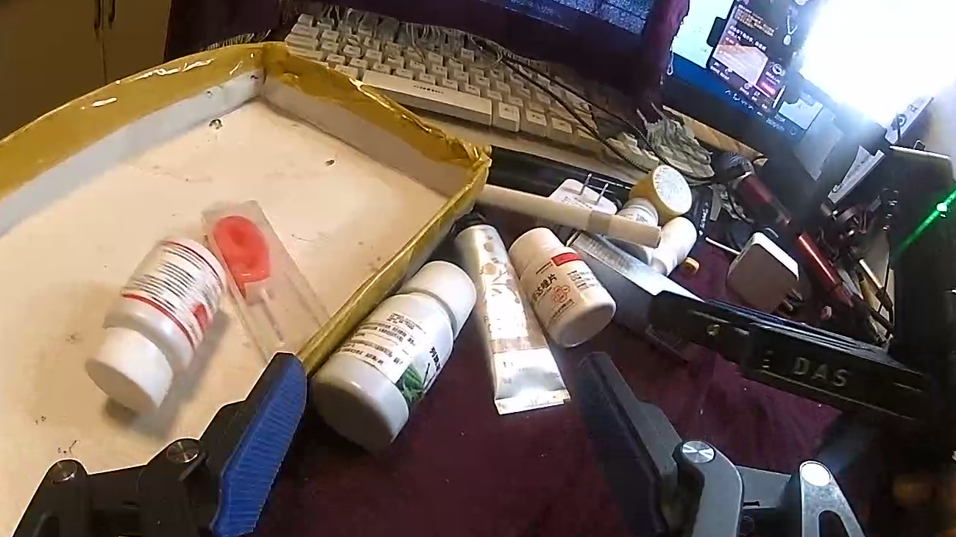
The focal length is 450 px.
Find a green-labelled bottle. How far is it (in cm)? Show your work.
Location: (391, 356)
Endpoints: (363, 320), (434, 380)
Apparent span = √((434 − 363)² + (380 − 320)²) = 93 px
Actual span ≈ 3.2 cm
Distance = focal length × actual span ÷ apparent span = 450 × 3.2 ÷ 93 = 15.5 cm
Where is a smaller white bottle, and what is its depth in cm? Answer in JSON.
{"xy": [560, 290], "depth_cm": 19.8}
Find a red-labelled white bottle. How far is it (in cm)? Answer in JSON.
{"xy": [159, 319], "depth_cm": 12.5}
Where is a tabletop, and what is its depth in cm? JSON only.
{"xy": [472, 518], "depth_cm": 13.8}
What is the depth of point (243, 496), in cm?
7.1
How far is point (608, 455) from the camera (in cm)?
8.6
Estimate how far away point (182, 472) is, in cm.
6.6
